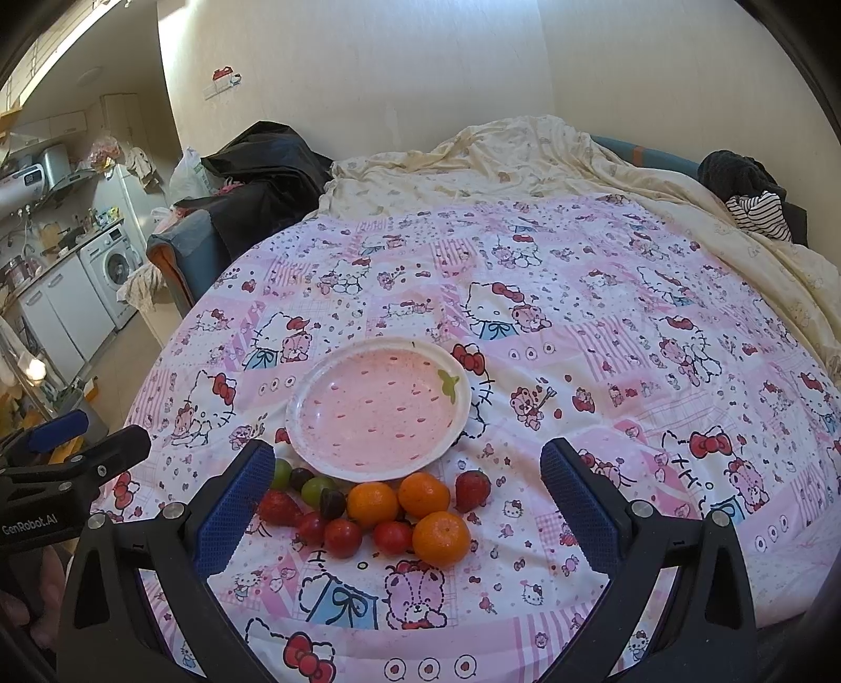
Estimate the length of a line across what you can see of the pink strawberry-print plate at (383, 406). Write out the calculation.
Real size ≈ 19.6 cm
Edge pixels: (286, 416), (470, 401)
Apparent size = √((470 - 286)² + (416 - 401)²) = 185 px
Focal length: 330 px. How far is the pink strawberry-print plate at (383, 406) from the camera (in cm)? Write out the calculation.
Depth = focal length · real size / apparent size = 330 · 19.6 / 185 = 35.0 cm
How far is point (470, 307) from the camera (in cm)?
45.7
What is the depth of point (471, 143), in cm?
121.9
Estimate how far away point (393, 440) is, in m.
0.33
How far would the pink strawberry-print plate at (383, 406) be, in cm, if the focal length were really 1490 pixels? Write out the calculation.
Depth = focal length · real size / apparent size = 1490 · 19.6 / 185 = 157.9 cm
